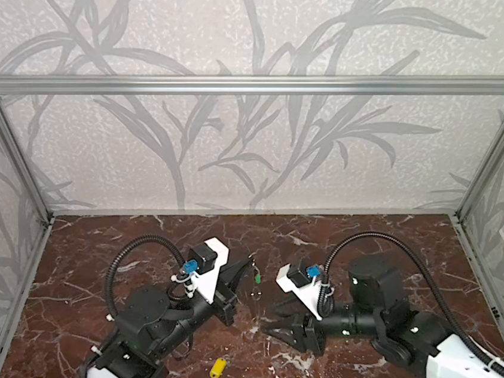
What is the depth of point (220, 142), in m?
1.105
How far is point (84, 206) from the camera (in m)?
1.263
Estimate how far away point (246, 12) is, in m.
0.872
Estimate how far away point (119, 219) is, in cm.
122.6
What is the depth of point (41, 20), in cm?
87.3
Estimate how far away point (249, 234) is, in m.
1.192
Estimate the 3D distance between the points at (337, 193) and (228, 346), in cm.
55.0
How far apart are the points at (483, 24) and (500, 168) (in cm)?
38.1
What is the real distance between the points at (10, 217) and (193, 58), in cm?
60.3
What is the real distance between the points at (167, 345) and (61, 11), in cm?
69.4
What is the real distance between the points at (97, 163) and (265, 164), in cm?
43.8
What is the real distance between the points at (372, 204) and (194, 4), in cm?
72.3
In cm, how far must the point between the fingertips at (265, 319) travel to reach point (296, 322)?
8.7
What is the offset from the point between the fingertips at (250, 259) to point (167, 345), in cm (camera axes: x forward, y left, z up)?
-7.9, 11.9, -12.0
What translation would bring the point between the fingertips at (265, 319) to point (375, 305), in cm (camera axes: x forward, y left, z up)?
-12.2, -14.5, 3.8
